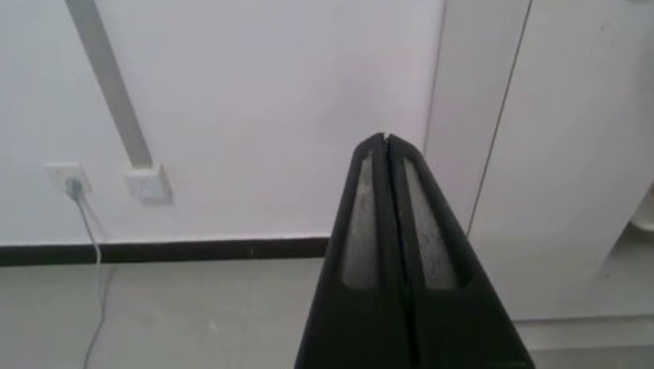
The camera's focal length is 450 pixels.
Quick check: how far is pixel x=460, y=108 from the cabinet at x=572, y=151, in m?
Approx. 0.176 m.
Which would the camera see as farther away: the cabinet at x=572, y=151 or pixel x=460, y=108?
Pixel x=460, y=108.
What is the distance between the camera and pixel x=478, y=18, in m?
Approx. 0.585 m.
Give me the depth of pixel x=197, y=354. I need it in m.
Approx. 1.031 m.
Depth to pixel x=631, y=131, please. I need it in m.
Approx. 0.574 m.
